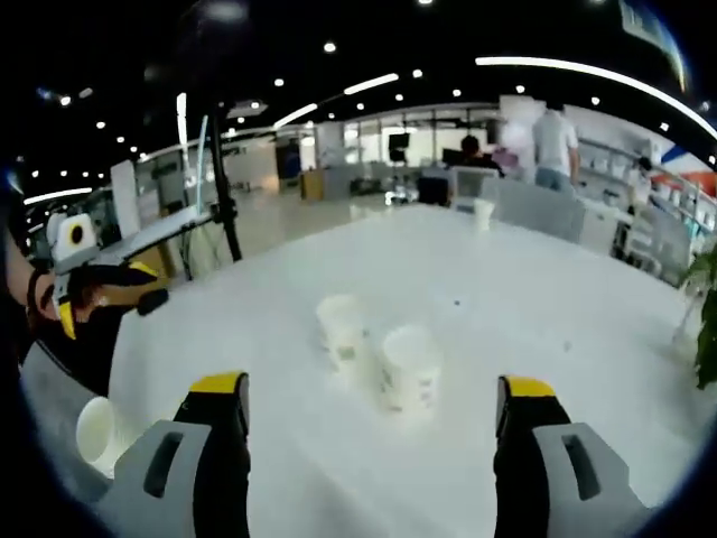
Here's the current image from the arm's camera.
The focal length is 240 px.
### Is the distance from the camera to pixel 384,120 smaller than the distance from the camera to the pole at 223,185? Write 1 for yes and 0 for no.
0

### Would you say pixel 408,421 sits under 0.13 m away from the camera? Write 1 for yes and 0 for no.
0

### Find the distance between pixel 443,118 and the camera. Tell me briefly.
Pixel 443,118 sits 4.57 m from the camera.

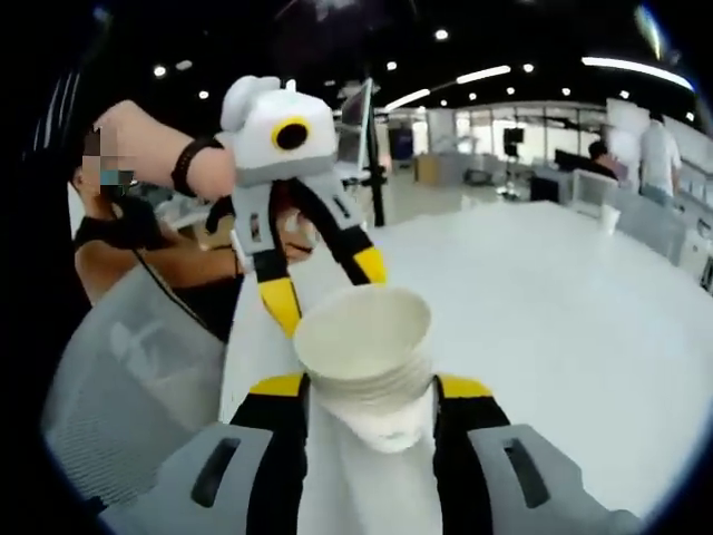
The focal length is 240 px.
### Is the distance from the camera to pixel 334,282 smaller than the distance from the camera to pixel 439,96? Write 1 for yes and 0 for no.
1

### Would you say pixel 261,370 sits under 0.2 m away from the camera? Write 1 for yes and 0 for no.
0

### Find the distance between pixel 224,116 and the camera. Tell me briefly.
Pixel 224,116 sits 0.12 m from the camera.

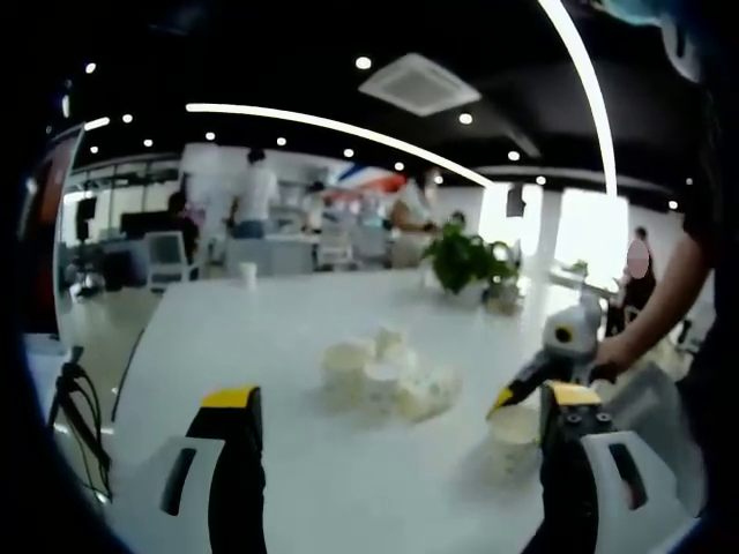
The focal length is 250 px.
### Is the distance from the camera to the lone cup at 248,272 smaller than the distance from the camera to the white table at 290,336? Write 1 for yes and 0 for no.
0

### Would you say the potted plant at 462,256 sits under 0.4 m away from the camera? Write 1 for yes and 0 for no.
0

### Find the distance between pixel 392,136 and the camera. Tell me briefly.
Pixel 392,136 sits 4.23 m from the camera.

